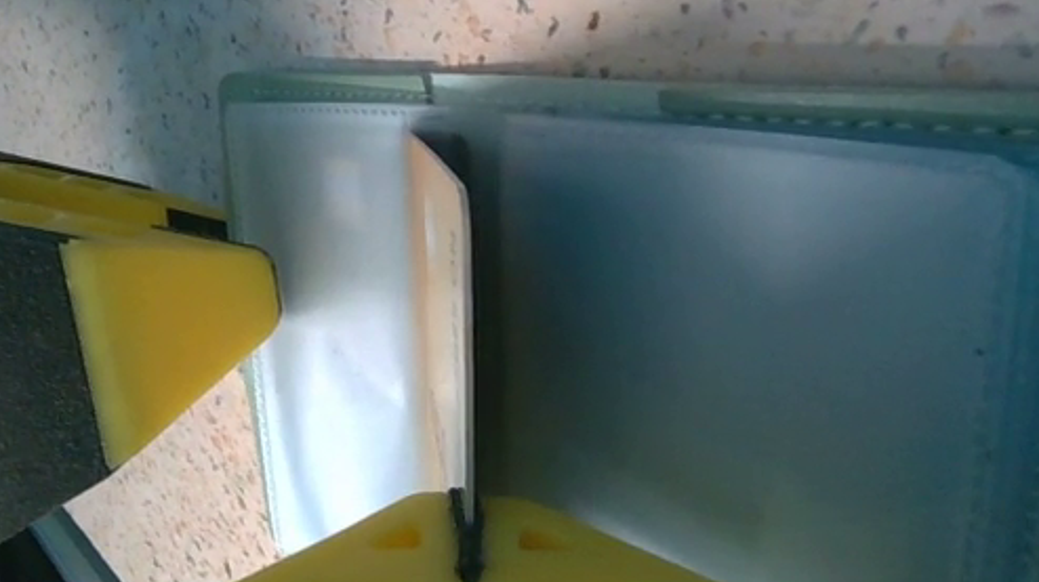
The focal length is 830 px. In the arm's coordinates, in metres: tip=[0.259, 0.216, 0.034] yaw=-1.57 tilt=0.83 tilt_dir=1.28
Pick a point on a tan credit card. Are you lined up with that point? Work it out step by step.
Tan credit card: at (442, 309)
Where the gripper would land, going straight down: (605, 464)
Offset right in the picture: about -0.021 m
Offset up in the picture: about 0.019 m
Picture right, in the arm's axes = (cos(yaw), sin(yaw)) = (cos(-1.57), sin(-1.57)) = (0.001, -1.000)
Picture up, in the arm's axes = (-sin(yaw), cos(yaw)) = (1.000, 0.001)
Move = offset right * picture right + offset up * picture up = -0.021 * (0.001, -1.000) + 0.019 * (1.000, 0.001) = (0.019, 0.021) m
New position = tip + move = (0.259, 0.216) + (0.019, 0.021) = (0.278, 0.237) m
Length of the move = sqrt(0.019^2 + 0.021^2) = 0.028 m
Lined up (within 0.02 m)? 0.028 >= 0.02, so no
